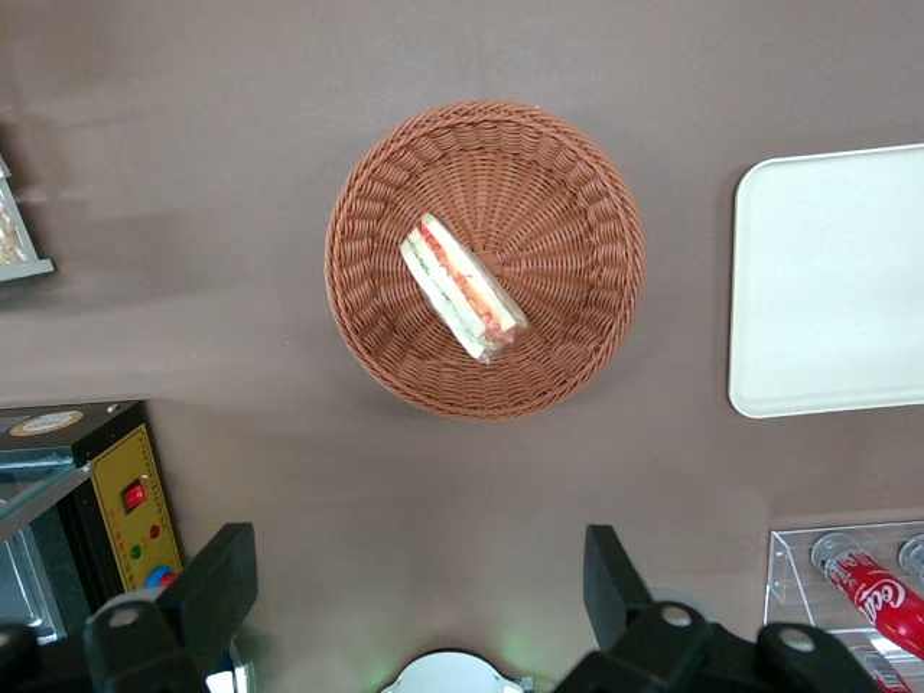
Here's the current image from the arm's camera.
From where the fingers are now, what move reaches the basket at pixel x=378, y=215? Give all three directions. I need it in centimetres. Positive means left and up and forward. (6.9, 12.1, 40.2)
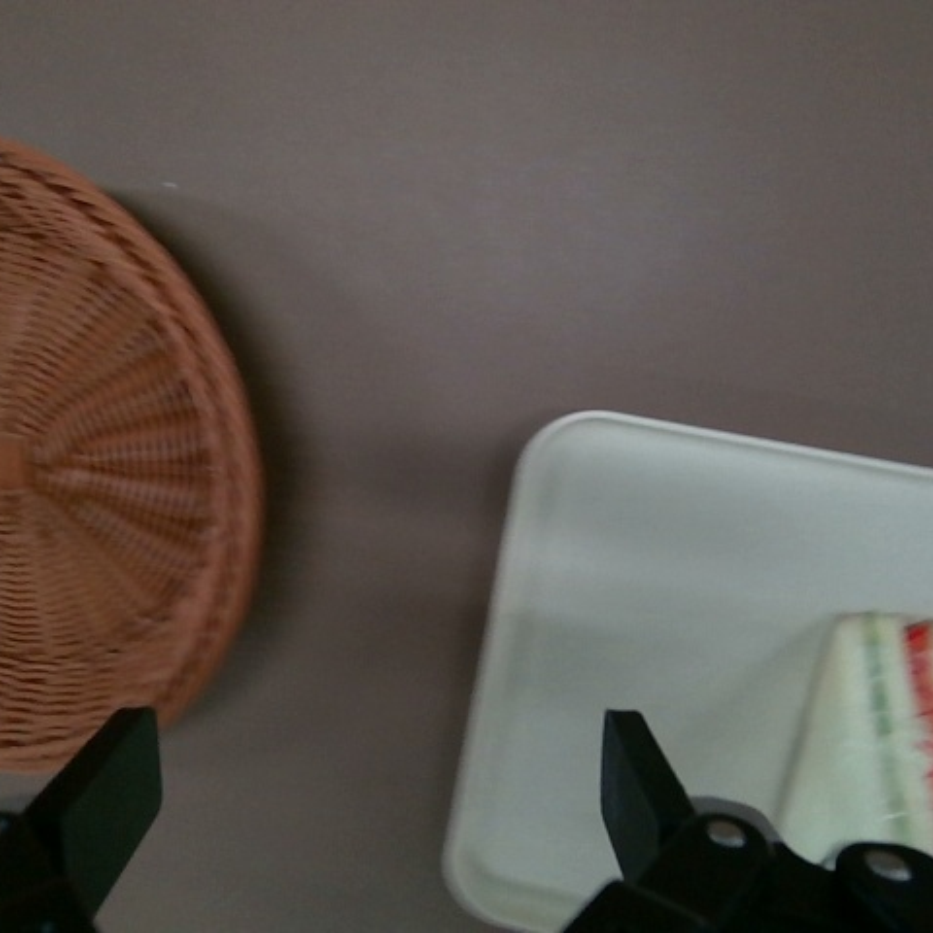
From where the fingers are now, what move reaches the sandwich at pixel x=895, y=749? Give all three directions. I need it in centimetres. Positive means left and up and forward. (-19.9, -8.3, 13.2)
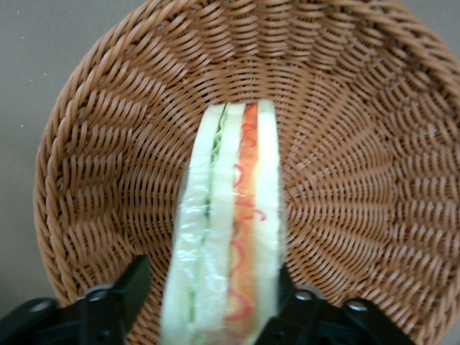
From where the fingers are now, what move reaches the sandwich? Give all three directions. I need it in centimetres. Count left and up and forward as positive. (-1.1, 2.6, -2.1)
